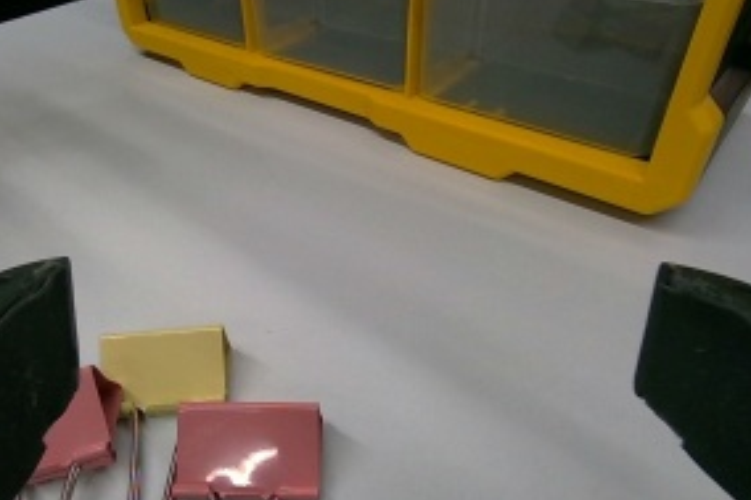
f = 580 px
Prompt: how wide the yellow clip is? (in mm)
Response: 27

